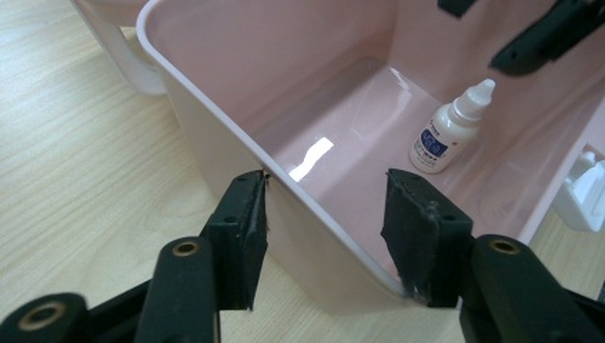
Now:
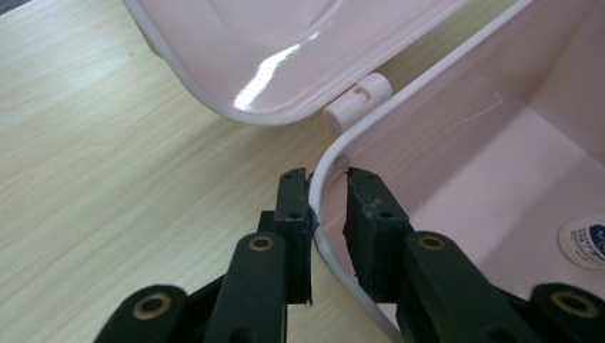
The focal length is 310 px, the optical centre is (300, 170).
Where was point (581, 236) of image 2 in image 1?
[418, 144]
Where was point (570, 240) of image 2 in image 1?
[413, 151]
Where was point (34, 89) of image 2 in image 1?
out of view
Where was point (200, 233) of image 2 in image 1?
[105, 161]
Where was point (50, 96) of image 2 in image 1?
out of view
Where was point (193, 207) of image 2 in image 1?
[99, 141]
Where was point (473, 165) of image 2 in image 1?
[343, 103]
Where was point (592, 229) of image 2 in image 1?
[422, 134]
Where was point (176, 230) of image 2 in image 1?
[82, 159]
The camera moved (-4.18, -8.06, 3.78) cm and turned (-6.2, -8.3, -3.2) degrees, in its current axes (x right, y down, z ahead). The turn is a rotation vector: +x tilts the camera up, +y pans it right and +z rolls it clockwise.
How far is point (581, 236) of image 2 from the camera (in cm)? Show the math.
In image 1: (418, 144)
Lens distortion: small
With the camera's turn undone = (418, 144) rotated by (6.2, 8.3, 3.2) degrees = (477, 115)
Shift in y = 115 - 236 = -121 px
Pixels from centre = 115 - 170 = -55 px
Depth = (focal length * move down - pixels from centre * move ahead) / shift = (310 * (-8.06) - (-55) * 3.78) / (-121) = (-2498.6 - (-207.9)) / (-121) = -2290.7 / (-121) = 18.9 cm
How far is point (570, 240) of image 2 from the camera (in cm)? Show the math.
In image 1: (413, 151)
Lens distortion: small
With the camera's turn undone = (413, 151) rotated by (6.2, 8.3, 3.2) degrees = (471, 123)
Shift in y = 123 - 240 = -117 px
Pixels from centre = 123 - 170 = -47 px
Depth = (focal length * move down - pixels from centre * move ahead) / shift = (310 * (-8.06) - (-47) * 3.78) / (-117) = (-2498.6 - (-177.66)) / (-117) = -2320.94 / (-117) = 19.8 cm
